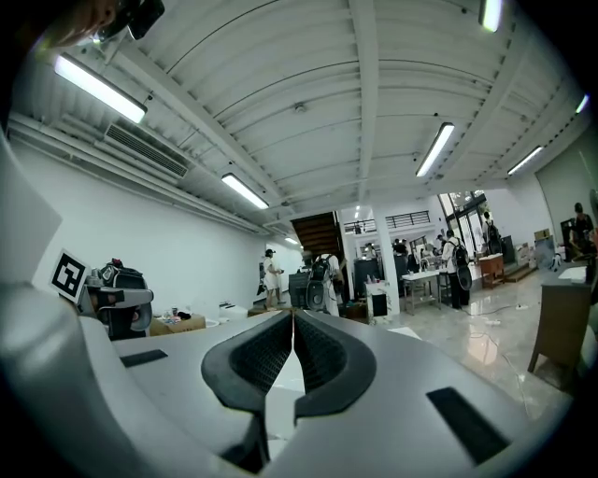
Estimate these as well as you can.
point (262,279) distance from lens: 346.3 centimeters
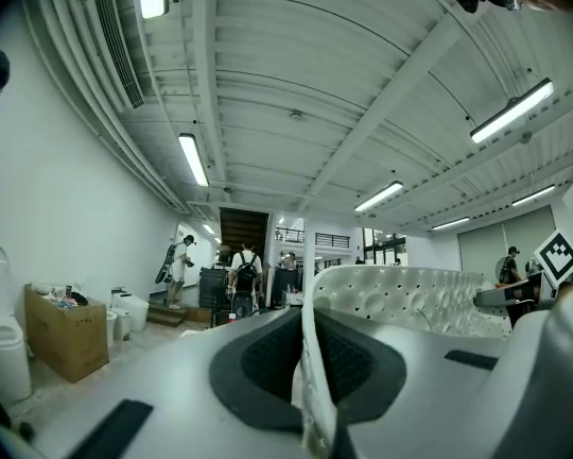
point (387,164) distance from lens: 206.1 centimeters
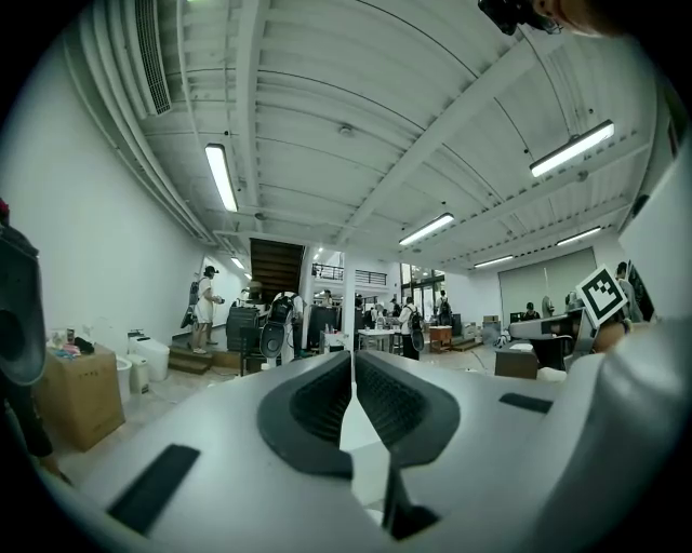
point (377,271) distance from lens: 573.0 centimeters
